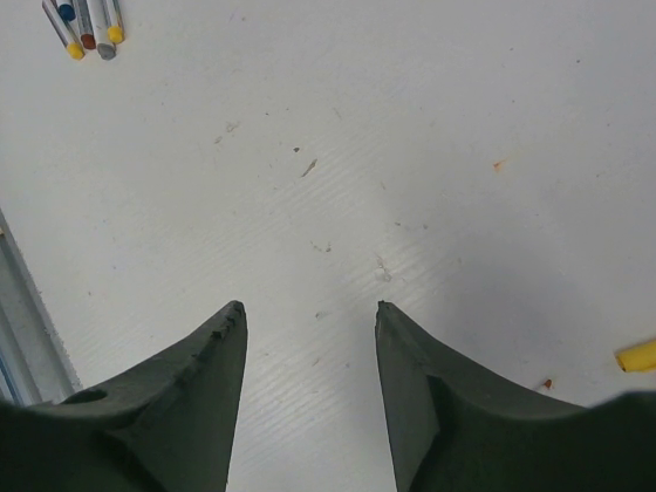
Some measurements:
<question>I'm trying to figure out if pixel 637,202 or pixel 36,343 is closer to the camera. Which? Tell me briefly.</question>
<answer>Pixel 637,202 is closer to the camera.</answer>
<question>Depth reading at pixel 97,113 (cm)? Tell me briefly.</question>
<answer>I'd estimate 35.5 cm.</answer>
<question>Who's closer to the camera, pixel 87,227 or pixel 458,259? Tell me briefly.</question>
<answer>It's pixel 458,259.</answer>
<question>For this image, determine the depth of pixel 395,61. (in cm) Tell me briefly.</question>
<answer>About 30.2 cm.</answer>
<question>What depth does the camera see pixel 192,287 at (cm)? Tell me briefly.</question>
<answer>Maybe 31.8 cm.</answer>
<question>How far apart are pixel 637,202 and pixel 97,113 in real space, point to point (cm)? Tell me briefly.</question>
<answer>37.7 cm</answer>
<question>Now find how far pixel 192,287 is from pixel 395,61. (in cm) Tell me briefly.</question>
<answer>20.5 cm or so.</answer>
